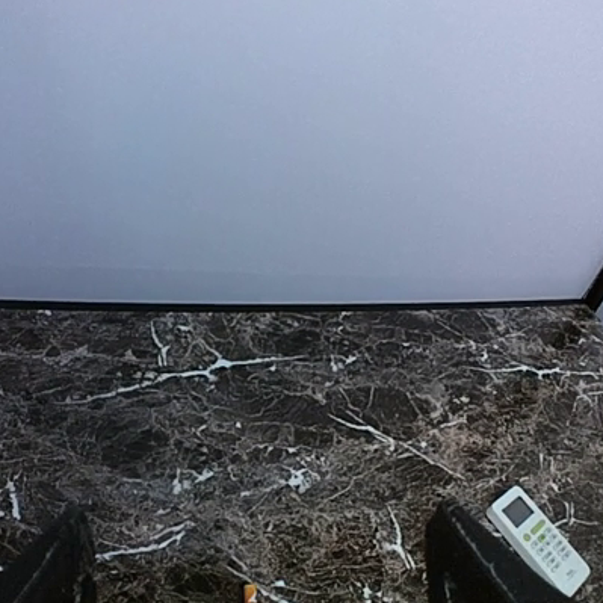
How far left or right should I steer the arm to line up with the orange battery? Answer in centimetres.
Answer: Left: 0.4 centimeters.
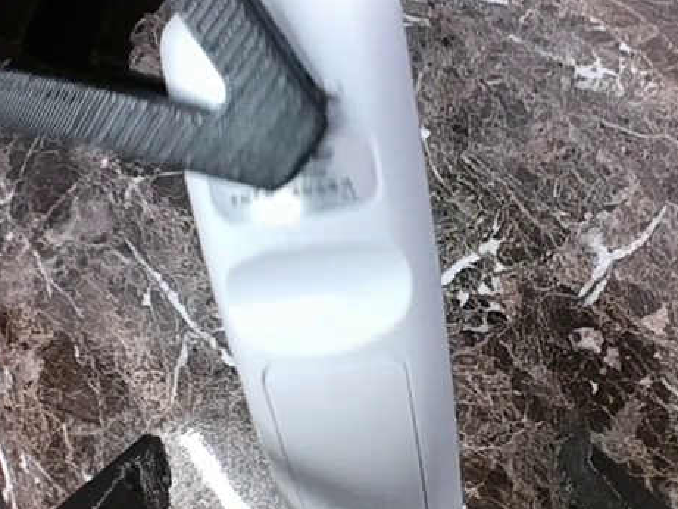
How far left or right should I steer the arm to line up with the long white remote at [322, 264]? Answer in centimetres.
Answer: Left: 0.6 centimeters.
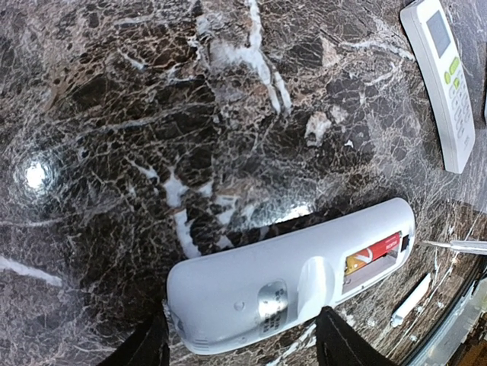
How far left or right should I steer the arm to line up with the orange battery? Answer in centimetres.
Answer: Right: 5.3 centimeters.
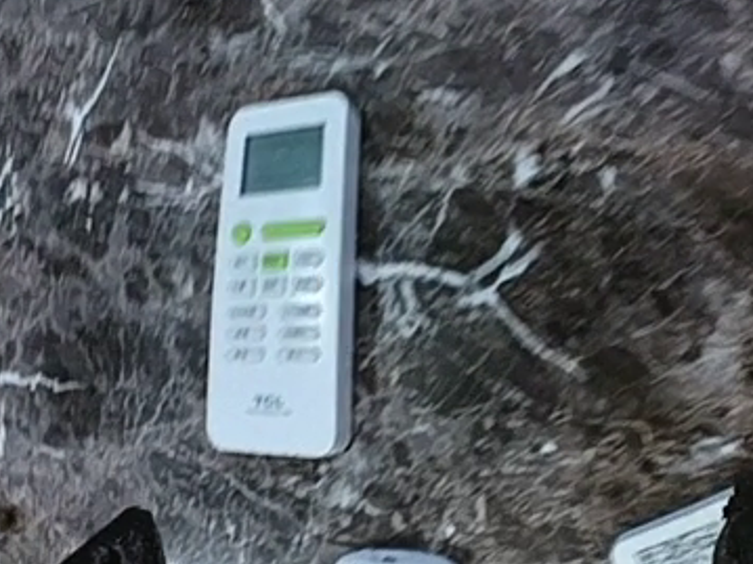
How far left or right should I steer the arm to line up with the long white remote at [280, 338]? Answer in centimetres.
Answer: Left: 5.7 centimeters.
